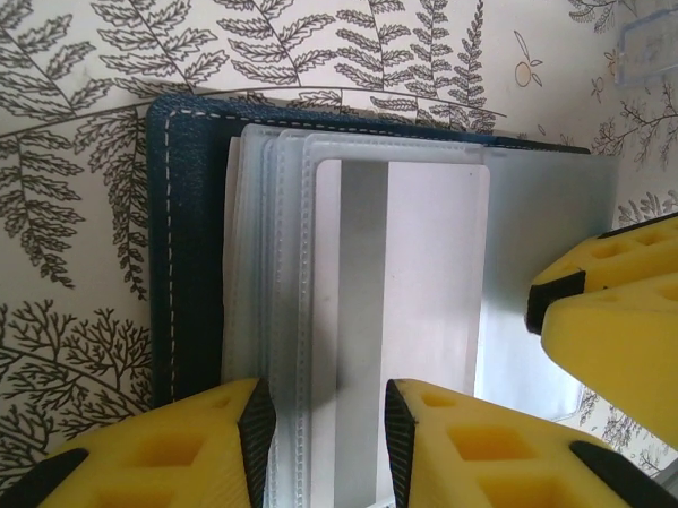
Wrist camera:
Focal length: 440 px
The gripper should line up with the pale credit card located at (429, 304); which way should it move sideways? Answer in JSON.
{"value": "right"}
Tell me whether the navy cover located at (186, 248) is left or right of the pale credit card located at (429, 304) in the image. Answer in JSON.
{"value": "left"}
